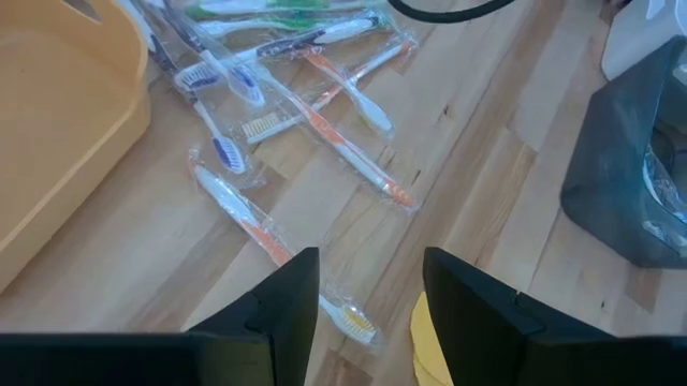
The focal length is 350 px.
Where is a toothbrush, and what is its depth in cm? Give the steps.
Position in the image: (376, 117)
Edge pixels: (316, 54), (392, 135)
Span in the image = √((392 - 316)² + (135 - 54)²) = 111 px
Physical span ≈ 9.6 cm
Depth = focal length · physical span / span in the image = 350 · 9.6 / 111 = 30.3 cm
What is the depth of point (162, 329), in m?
0.221
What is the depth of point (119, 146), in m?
0.219
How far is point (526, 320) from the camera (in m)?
0.062
